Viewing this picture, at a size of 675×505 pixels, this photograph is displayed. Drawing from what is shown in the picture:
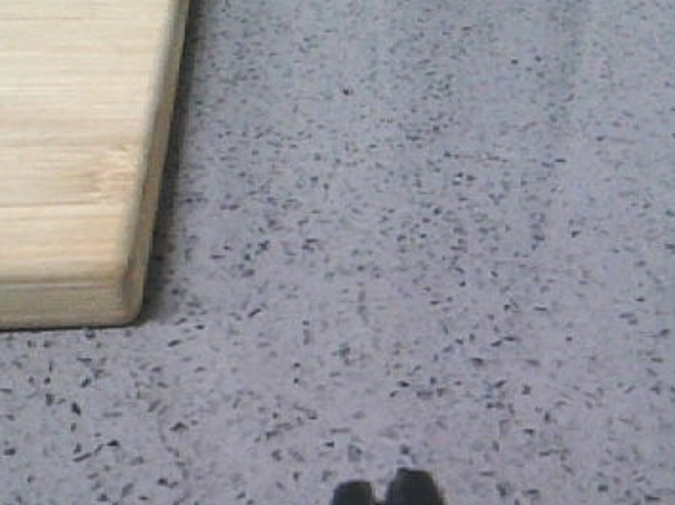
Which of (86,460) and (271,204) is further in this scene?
(271,204)

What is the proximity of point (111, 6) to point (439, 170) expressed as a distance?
103 millimetres

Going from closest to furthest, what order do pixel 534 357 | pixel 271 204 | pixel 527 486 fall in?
pixel 527 486 → pixel 534 357 → pixel 271 204

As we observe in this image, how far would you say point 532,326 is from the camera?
18.8 cm

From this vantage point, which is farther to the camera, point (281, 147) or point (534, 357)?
point (281, 147)

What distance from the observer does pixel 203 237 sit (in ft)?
0.693

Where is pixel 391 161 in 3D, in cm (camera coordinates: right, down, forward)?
(1.4, -2.3, 23.6)

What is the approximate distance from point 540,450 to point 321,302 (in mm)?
56

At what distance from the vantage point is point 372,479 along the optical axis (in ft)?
0.519

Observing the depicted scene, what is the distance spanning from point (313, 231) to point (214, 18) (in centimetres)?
11.5

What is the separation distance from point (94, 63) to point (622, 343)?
0.144 m

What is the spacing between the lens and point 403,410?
0.170 metres

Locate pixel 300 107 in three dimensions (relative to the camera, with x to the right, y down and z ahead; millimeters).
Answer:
(-10, -39, 257)

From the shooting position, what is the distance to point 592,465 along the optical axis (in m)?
0.160

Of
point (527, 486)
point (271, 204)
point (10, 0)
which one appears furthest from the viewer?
point (10, 0)

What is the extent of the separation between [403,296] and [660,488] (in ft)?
0.212

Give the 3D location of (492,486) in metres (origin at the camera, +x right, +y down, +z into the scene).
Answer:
(0.026, 0.040, 0.156)

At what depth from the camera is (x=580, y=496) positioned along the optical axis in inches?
6.10

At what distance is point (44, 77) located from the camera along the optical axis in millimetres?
233

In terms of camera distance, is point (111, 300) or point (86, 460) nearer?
point (86, 460)

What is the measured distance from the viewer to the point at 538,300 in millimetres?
195

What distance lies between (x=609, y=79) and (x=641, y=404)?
0.423 feet

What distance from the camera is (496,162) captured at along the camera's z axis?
0.236 metres
